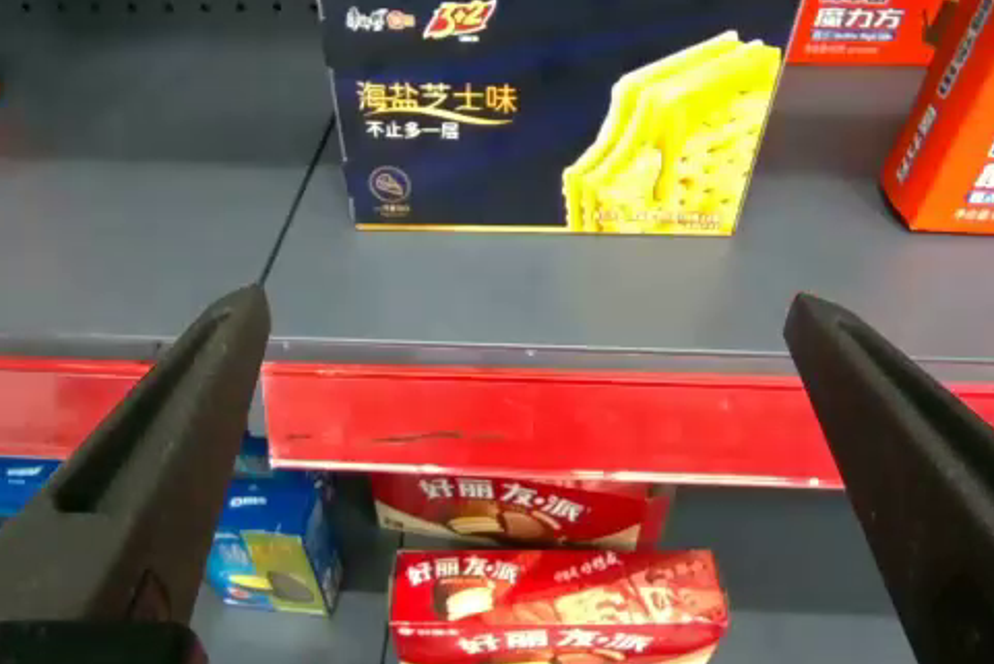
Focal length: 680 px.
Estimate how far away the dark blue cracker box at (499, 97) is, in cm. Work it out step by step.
Physical span ≈ 16.7 cm
Endpoints: (331, 97), (773, 97)
Span in the image = 773 - 331 = 442 px
Depth = focal length × physical span / span in the image = 680 × 16.7 / 442 = 25.7 cm
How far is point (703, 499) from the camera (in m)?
0.65
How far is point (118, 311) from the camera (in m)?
0.27
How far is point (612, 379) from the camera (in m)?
0.24
